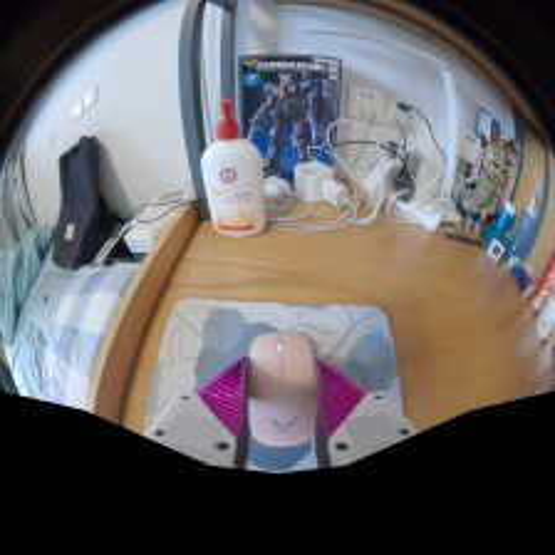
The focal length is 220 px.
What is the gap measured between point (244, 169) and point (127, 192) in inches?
24.19

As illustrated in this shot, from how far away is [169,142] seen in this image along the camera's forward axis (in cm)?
46.1

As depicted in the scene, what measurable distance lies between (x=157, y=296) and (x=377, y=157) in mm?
550

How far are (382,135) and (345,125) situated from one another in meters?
0.094

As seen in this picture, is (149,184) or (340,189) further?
(149,184)

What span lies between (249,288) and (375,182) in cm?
28.7

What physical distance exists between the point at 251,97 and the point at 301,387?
46.1cm

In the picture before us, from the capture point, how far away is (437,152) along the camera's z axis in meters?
0.373

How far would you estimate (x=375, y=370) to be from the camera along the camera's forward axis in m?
0.199

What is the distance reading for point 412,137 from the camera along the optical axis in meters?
0.368

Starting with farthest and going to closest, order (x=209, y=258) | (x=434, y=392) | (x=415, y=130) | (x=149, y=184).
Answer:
(x=149, y=184) > (x=415, y=130) > (x=209, y=258) > (x=434, y=392)

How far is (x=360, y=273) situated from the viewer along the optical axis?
0.289 metres

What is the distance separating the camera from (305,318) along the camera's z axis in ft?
0.803

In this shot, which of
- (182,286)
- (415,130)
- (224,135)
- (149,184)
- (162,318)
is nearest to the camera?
(224,135)

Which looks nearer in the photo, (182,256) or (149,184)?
(182,256)

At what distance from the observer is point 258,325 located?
23.9cm

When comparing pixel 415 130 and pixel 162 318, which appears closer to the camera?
pixel 162 318

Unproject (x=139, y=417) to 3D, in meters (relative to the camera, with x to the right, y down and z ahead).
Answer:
(-0.153, 0.156, 0.161)

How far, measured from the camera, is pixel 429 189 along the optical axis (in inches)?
17.52

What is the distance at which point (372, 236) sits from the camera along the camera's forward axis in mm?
343

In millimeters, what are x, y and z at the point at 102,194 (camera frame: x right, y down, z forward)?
(-677, -318, 575)

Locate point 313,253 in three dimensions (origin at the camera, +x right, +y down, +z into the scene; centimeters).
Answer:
(5.2, -3.4, 31.6)

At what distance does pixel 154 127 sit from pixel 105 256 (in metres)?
0.410
